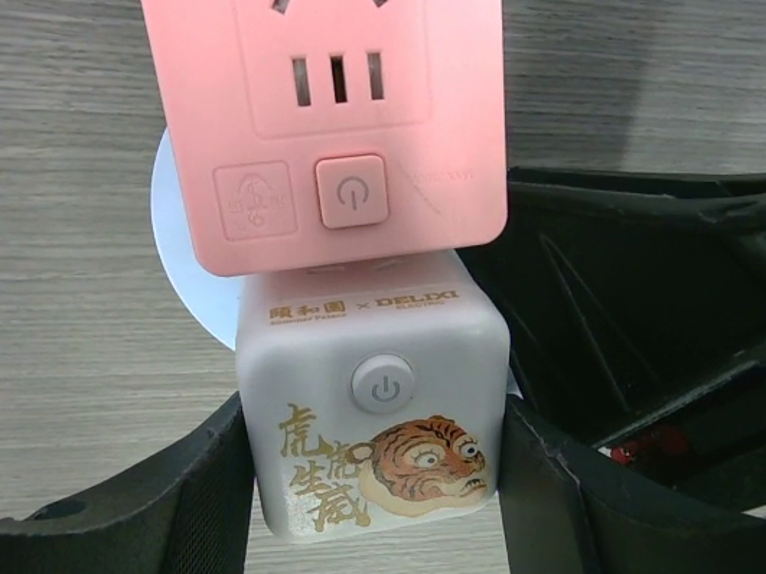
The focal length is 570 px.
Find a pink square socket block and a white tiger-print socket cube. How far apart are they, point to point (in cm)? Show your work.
Pink square socket block: at (335, 110), depth: about 9.5 cm
White tiger-print socket cube: at (374, 359), depth: about 10.6 cm
Gap in the image plane: about 4.3 cm
Depth gap = 10.6 - 9.5 = 1.1 cm
Distance = sqrt(gap in the image plane^2 + depth gap^2) = sqrt(4.3^2 + 1.1^2) = 4.4 cm
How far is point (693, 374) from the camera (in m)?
0.10
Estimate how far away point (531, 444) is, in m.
0.11
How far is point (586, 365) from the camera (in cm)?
12.1
